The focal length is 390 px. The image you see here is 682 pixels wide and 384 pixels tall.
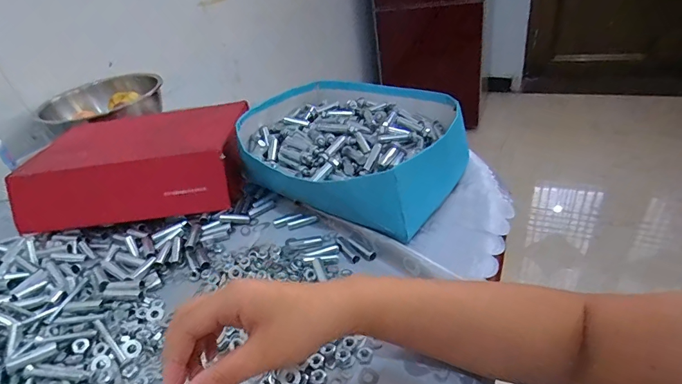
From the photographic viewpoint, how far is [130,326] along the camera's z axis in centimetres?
39.2

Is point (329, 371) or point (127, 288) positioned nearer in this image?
point (329, 371)

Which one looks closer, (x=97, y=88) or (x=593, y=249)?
(x=97, y=88)

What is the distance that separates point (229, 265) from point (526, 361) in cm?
31.1

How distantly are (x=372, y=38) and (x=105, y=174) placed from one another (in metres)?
1.593

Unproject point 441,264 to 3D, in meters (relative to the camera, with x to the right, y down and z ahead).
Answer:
(0.103, 0.075, 0.399)

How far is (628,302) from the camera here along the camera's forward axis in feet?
0.975

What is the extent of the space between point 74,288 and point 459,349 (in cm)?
40.5

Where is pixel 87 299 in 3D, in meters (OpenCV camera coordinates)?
(-0.268, 0.113, 0.408)

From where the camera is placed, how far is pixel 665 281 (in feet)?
5.328

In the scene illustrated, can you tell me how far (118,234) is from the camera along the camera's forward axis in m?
0.507

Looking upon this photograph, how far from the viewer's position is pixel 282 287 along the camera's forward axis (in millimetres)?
263

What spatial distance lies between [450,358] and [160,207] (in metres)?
0.406

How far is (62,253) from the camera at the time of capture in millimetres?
474

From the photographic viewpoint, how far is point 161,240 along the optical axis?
0.484 meters

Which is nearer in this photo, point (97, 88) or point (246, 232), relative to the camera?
point (246, 232)

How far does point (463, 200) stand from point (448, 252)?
10.3cm

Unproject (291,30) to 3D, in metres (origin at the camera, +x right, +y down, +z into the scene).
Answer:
(-0.202, -0.663, 1.590)

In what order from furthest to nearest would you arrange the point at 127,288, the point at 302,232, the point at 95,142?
the point at 95,142 > the point at 302,232 > the point at 127,288

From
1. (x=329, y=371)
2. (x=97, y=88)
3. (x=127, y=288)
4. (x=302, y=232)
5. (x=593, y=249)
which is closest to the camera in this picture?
(x=329, y=371)

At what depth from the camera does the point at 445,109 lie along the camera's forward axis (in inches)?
21.23

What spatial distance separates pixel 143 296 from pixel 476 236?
14.76 inches

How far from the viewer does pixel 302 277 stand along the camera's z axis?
41.5cm
